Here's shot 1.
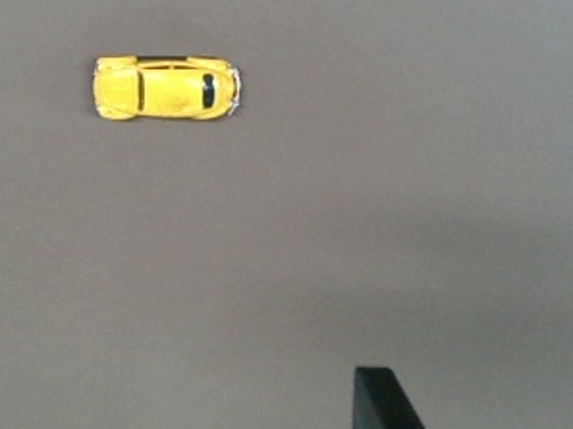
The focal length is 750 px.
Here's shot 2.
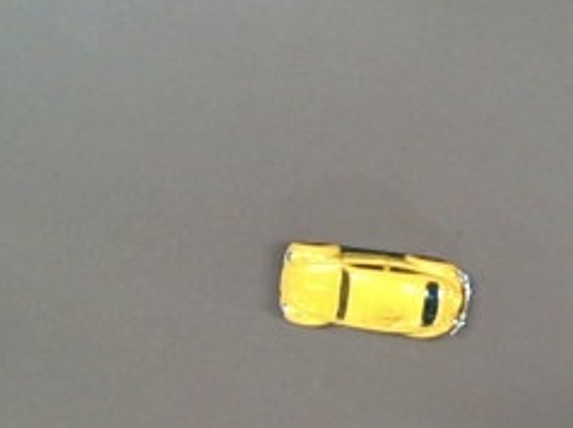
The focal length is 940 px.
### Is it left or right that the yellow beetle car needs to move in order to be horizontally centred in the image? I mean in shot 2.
left

